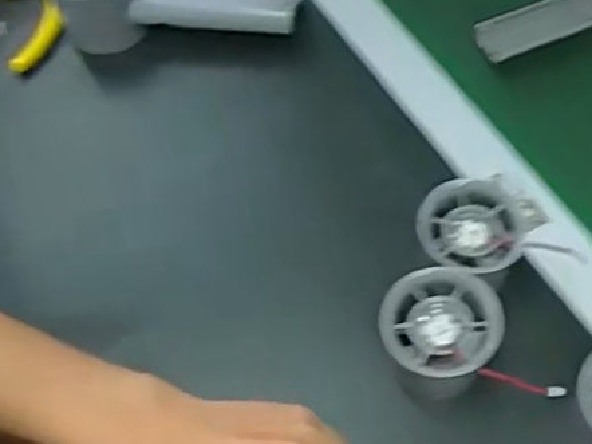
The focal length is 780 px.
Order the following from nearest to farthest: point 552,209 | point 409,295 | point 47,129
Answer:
point 409,295, point 552,209, point 47,129

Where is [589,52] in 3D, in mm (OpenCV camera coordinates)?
(217, -125, 547)

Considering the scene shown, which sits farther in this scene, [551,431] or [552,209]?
[552,209]

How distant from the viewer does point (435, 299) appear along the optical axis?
0.396 metres

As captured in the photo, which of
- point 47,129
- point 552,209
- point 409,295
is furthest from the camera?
point 47,129

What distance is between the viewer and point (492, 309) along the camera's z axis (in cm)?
39.0

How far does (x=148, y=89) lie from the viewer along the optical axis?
21.33 inches

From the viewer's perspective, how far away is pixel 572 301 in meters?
0.413

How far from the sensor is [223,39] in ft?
1.756

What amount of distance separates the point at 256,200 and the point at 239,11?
0.128m

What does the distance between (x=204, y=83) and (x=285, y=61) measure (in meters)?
0.057

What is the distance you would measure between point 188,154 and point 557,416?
28.4 centimetres

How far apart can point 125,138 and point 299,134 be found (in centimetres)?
11.3

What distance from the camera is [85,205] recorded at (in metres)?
0.526

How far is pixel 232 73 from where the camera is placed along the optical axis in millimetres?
535

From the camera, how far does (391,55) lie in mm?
577

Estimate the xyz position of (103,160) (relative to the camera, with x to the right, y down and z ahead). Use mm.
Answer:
(-120, -41, 531)

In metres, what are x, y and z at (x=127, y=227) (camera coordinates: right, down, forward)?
(-0.104, 0.002, 0.524)

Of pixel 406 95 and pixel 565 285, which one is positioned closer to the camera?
pixel 565 285

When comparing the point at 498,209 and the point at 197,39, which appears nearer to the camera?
the point at 498,209

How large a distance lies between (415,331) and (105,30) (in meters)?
0.297

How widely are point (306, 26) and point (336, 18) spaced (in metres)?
0.080

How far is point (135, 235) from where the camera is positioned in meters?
0.523
